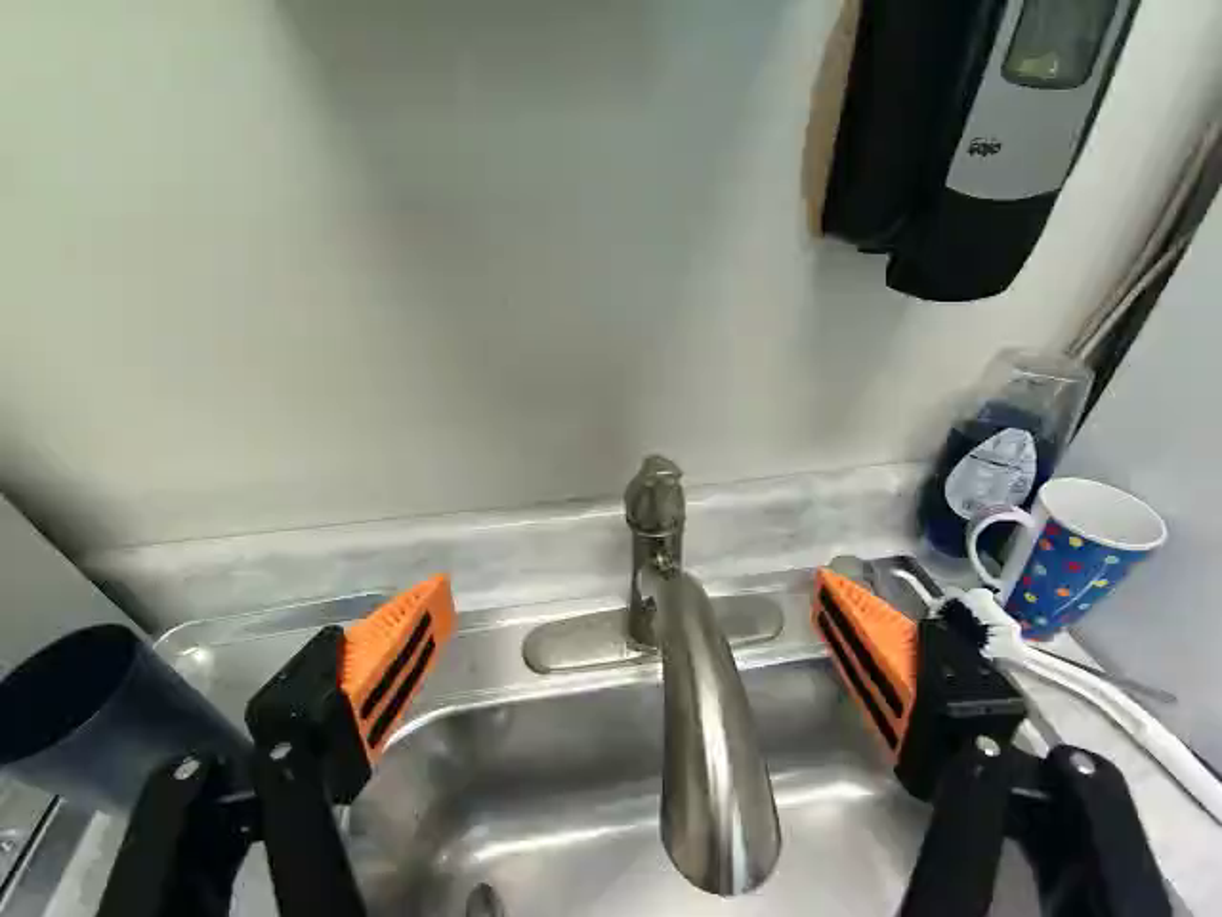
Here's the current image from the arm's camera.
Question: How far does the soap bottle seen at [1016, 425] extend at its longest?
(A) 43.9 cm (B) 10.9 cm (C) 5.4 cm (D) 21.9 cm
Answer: (D)

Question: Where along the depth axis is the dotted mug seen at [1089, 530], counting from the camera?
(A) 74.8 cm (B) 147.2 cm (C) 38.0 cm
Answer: (C)

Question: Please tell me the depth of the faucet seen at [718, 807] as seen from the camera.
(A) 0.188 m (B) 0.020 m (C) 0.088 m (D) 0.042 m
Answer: (A)

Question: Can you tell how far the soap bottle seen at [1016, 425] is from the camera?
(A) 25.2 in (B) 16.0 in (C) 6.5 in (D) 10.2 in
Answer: (B)

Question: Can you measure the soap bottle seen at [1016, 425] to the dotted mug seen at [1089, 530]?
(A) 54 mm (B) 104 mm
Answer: (B)

